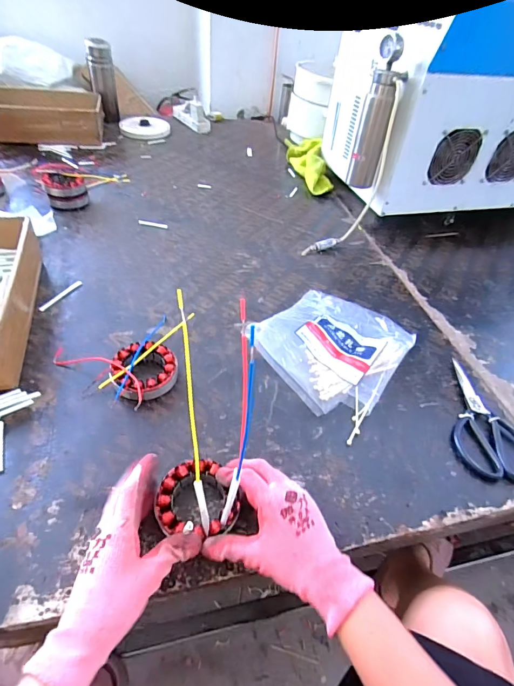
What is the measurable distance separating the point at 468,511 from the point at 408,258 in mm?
554

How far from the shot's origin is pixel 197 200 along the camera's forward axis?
36.83 inches

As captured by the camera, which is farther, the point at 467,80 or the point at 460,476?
the point at 467,80

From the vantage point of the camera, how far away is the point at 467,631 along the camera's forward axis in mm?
337

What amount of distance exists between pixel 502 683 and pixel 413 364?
1.256 feet

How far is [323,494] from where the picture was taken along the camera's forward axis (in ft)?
1.427

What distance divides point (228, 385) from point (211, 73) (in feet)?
4.367

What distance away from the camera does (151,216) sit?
2.797ft

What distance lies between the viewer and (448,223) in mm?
970

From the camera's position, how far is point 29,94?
3.796ft

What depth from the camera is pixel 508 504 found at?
445 mm

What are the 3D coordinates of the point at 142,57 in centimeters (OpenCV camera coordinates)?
(-50.4, -125.2, 164.3)

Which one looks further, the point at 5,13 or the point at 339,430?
the point at 5,13

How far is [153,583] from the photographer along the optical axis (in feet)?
1.034

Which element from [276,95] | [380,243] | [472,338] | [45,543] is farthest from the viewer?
[276,95]

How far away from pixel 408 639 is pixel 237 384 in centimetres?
33.3

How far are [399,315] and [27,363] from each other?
607 millimetres

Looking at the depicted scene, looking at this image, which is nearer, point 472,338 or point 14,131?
point 472,338

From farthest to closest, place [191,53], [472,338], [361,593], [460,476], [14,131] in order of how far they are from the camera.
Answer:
[191,53], [14,131], [472,338], [460,476], [361,593]

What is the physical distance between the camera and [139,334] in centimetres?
58.7

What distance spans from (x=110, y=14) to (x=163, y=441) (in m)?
1.911

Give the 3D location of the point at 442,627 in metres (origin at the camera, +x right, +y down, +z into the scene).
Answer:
(0.170, 0.261, 0.344)

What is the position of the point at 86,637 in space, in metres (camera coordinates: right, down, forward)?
(-0.122, 0.212, 0.269)
